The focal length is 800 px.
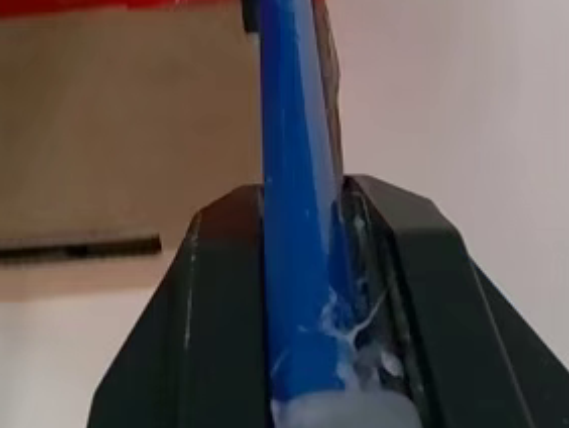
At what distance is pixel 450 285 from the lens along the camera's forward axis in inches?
2.74

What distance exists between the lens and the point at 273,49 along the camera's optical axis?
91mm

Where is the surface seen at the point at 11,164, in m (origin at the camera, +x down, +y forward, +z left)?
(-0.009, 0.142, 0.049)

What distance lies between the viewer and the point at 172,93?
14.4cm

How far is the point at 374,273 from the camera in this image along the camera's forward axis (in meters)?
0.073

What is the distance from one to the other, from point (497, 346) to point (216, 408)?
0.076 feet

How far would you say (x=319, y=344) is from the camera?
0.214 ft

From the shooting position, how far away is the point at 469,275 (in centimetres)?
7.1

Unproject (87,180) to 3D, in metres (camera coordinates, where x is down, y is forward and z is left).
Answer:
(-0.006, 0.141, 0.035)

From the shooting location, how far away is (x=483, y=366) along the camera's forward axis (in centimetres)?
6.4

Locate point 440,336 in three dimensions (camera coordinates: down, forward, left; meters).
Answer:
(0.010, 0.065, -0.013)

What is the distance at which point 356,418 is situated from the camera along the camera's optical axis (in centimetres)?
6.1

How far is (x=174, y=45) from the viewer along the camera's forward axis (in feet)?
0.480
